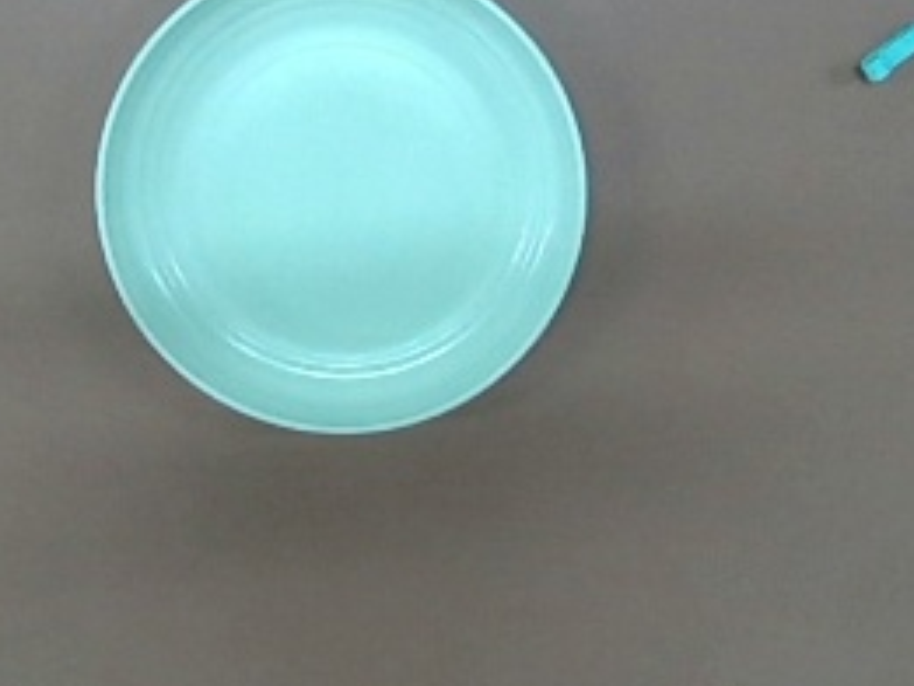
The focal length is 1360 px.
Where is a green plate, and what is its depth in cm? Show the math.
Location: (337, 190)
Edge pixels: (96, 192), (583, 192)
Apparent size = 583 - 96 = 487 px
Real size ≈ 19.6 cm
Depth = focal length * real size / apparent size = 1360 * 19.6 / 487 = 54.7 cm
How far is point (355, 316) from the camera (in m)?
0.570
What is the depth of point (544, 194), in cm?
55.5
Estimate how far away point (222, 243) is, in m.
0.567
